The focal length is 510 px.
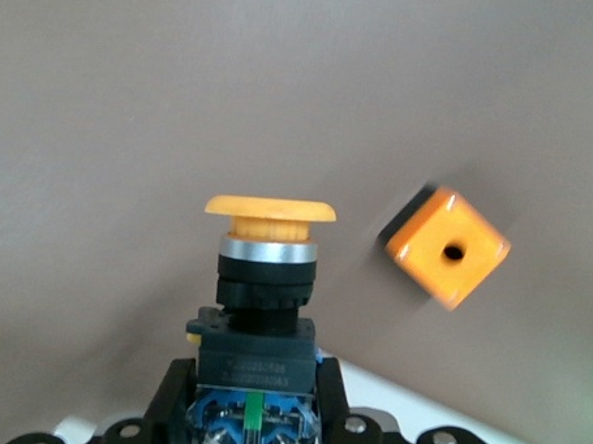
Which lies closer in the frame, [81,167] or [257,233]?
[257,233]

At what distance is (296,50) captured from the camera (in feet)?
1.481

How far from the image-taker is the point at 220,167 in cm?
47.3

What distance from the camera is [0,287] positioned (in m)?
0.482

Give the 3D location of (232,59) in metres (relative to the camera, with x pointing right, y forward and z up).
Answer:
(-0.058, 0.448, 0.147)

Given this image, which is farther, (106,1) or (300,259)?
(106,1)

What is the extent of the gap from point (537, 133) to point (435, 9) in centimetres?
15.9

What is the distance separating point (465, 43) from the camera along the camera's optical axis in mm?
465

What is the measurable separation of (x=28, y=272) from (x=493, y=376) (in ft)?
1.635

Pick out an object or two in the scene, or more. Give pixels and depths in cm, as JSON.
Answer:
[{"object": "yellow button", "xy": [261, 279], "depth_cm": 14.8}]

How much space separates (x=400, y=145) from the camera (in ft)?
1.589

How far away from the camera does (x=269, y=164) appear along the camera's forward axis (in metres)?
0.477

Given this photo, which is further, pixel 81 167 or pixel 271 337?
pixel 81 167

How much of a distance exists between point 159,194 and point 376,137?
212mm

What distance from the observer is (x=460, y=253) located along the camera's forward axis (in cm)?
46.0

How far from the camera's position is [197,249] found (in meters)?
0.492

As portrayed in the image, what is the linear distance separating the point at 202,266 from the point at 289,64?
0.691ft

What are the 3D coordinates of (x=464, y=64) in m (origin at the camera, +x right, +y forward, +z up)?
(0.158, 0.470, 0.149)
